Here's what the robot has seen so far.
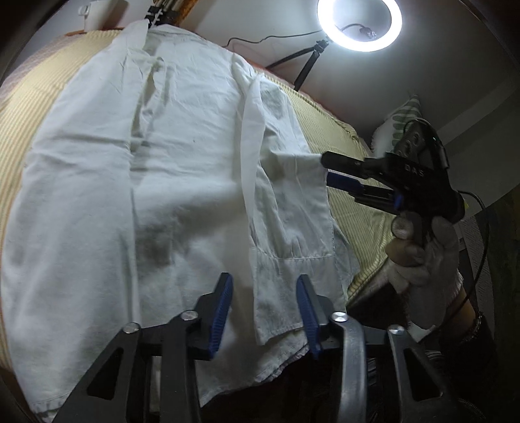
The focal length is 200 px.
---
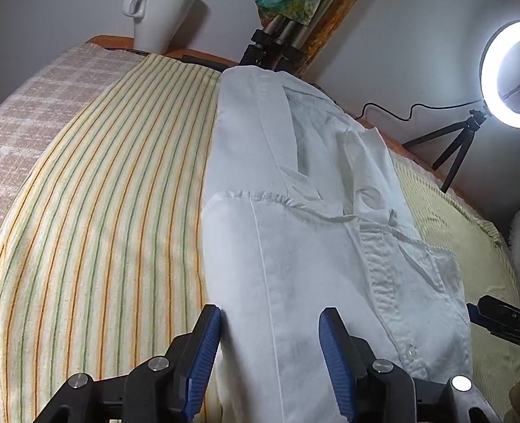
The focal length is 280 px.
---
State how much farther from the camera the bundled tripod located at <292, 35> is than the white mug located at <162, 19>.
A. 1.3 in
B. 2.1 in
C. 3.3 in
B.

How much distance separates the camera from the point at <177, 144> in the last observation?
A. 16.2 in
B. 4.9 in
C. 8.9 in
C.

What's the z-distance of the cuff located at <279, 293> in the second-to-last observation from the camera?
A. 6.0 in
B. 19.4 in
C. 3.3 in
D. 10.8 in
A.

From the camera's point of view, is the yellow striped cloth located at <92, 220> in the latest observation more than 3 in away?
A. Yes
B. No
A.

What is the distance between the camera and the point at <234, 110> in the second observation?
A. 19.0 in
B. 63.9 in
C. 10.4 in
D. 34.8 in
C.

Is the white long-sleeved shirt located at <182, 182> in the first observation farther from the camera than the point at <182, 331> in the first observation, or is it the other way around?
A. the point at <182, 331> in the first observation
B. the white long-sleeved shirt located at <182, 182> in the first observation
B.

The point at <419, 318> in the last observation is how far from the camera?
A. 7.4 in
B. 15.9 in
A.

